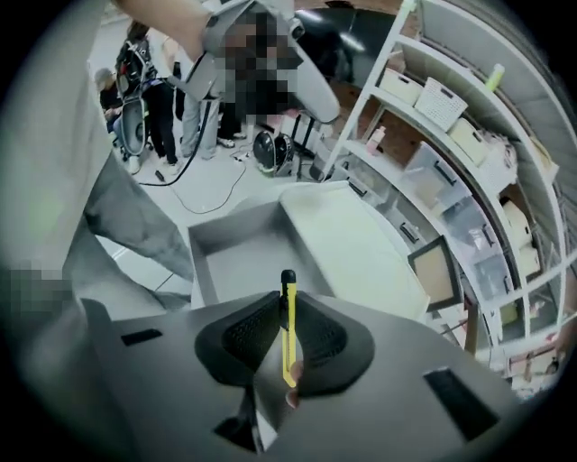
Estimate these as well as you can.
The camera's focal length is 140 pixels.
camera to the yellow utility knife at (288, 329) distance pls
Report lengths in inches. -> about 3.7 inches
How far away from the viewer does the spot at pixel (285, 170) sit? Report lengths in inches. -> about 52.6 inches
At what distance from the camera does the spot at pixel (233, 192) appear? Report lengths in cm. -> about 116.2 centimetres
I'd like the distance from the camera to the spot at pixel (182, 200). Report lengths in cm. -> about 101.0 centimetres
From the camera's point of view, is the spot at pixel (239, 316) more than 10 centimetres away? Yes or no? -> no
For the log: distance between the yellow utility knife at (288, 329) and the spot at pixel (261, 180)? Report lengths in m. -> about 1.375 metres
